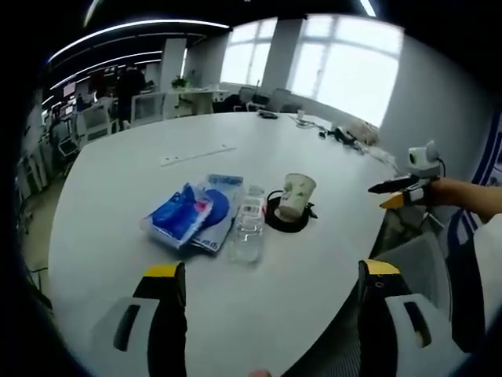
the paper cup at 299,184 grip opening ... 5.7 cm
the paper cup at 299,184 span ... 9.7 cm
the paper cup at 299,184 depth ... 35.1 cm
